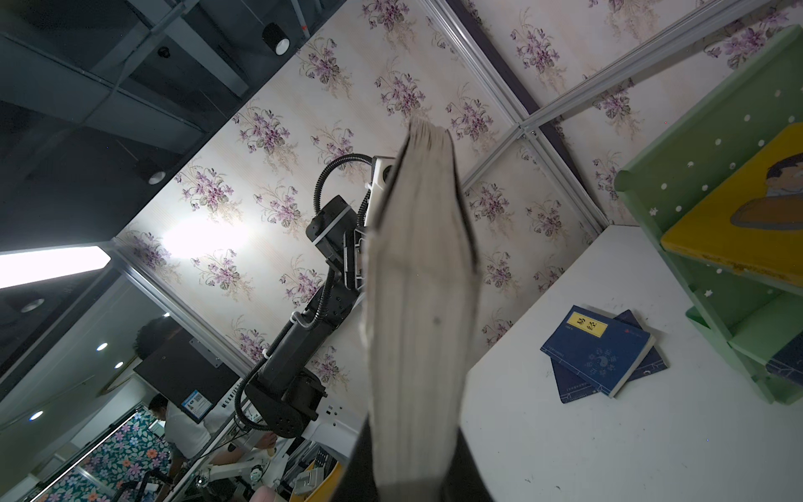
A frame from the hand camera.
**Quick check: width of the navy book at x=600, y=347? Measure in meters.**
0.179

**What's the distance from my viewpoint to the navy book at x=600, y=347? Measure in meters.**
0.560

**If I'm looking through this camera, how far away is the yellow book at x=740, y=231? Measure in meters.**
0.229

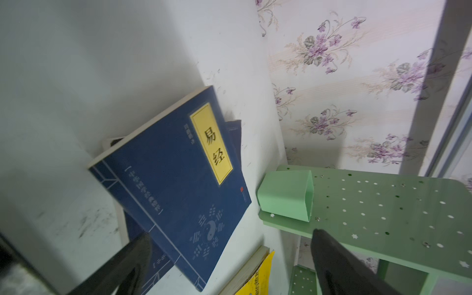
**What's the distance from my viewpoint to the yellow book at x=254, y=286? Measure in meters.**
0.324

**If I'm looking through this camera, how far away is the navy book at x=169, y=171? Measure in meters.**
0.149

